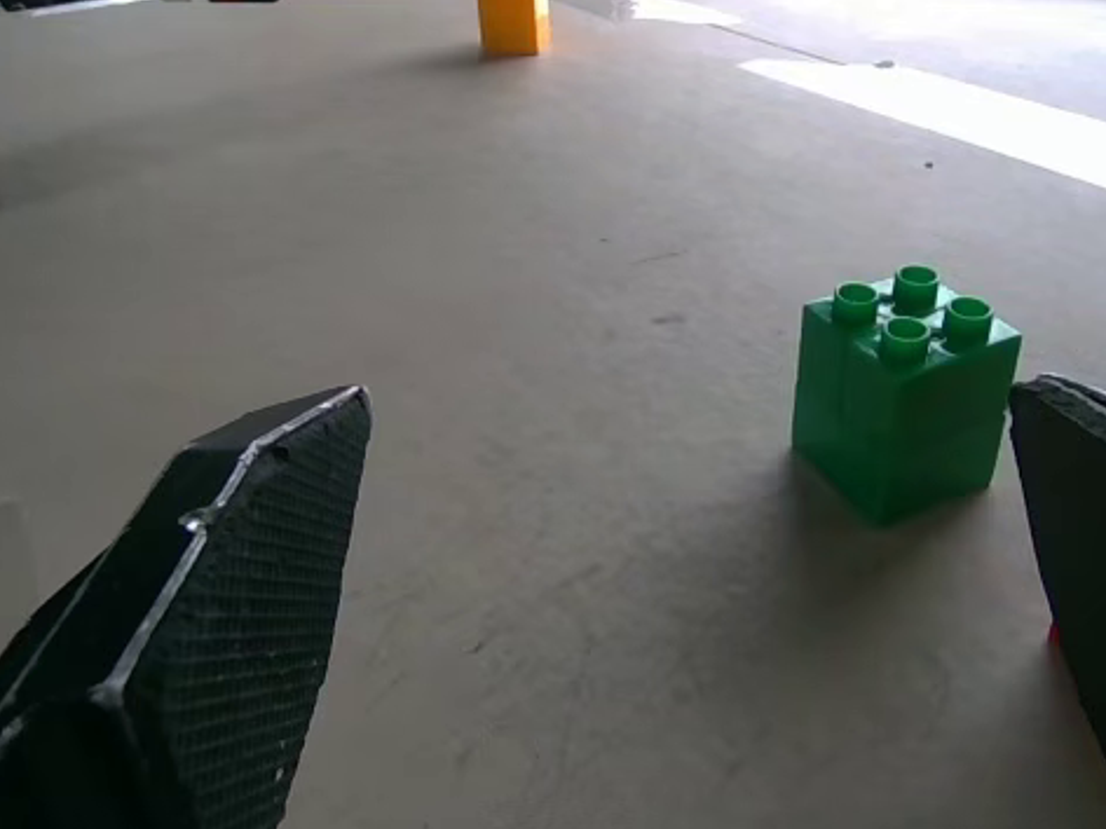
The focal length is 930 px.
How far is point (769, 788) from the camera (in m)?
0.14
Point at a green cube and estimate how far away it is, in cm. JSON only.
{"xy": [907, 392], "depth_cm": 17.4}
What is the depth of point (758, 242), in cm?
29.3
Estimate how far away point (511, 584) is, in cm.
18.3
